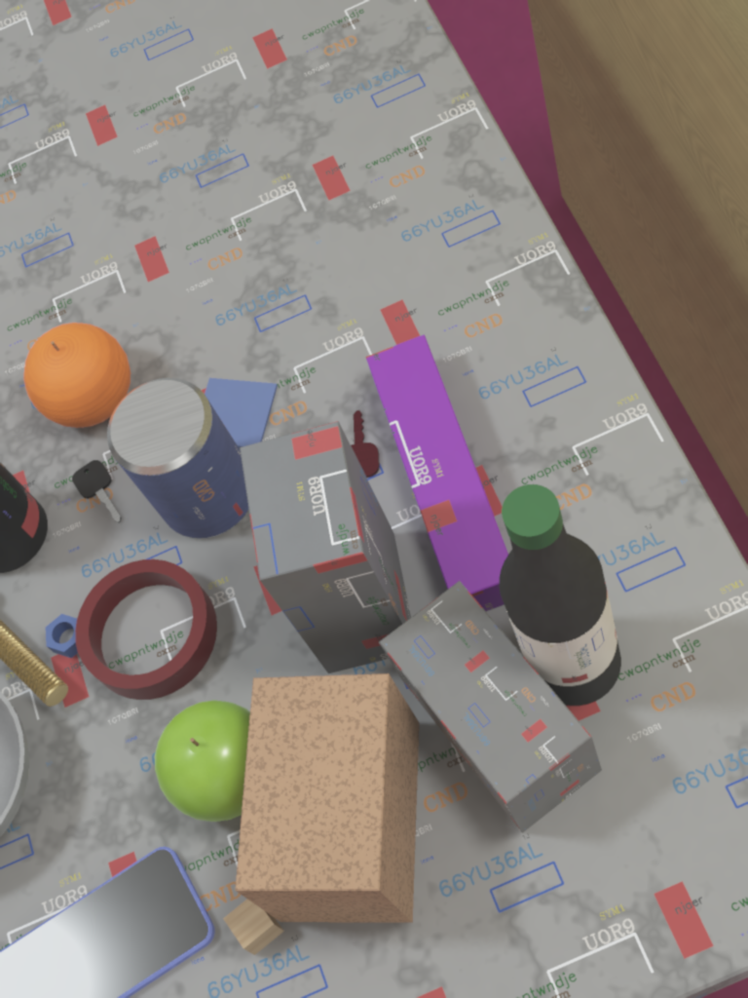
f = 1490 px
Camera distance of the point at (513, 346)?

108.7 centimetres

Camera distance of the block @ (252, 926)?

91.7 centimetres

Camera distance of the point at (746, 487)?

171.5 centimetres

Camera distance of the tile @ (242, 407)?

111.2 centimetres

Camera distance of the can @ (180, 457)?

97.7 centimetres

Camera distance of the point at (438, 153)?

118.1 centimetres

